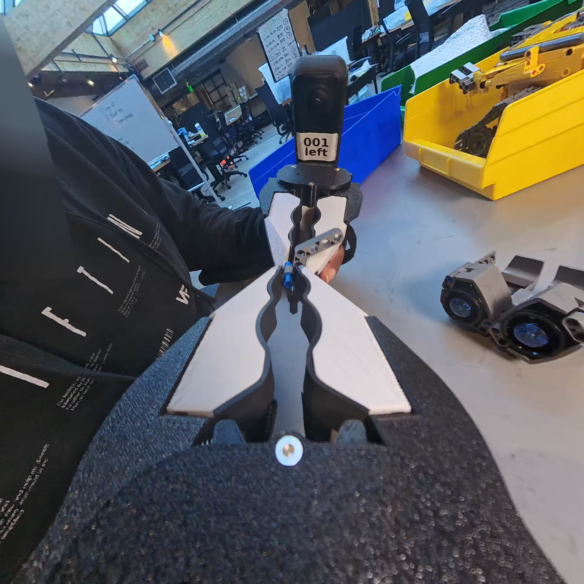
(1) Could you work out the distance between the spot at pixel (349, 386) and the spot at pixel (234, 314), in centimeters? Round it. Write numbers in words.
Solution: Five centimetres
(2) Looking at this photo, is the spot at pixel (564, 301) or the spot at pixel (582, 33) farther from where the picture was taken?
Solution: The spot at pixel (582, 33)
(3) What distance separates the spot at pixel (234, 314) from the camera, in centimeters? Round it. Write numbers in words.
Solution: Ten centimetres
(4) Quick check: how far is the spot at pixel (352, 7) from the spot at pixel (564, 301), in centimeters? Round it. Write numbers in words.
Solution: Seven hundred forty-four centimetres
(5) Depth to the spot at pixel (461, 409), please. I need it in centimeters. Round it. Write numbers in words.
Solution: Six centimetres
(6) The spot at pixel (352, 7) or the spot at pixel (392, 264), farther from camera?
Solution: The spot at pixel (352, 7)
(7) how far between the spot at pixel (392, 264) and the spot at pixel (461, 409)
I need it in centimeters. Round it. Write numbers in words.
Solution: Twenty-five centimetres
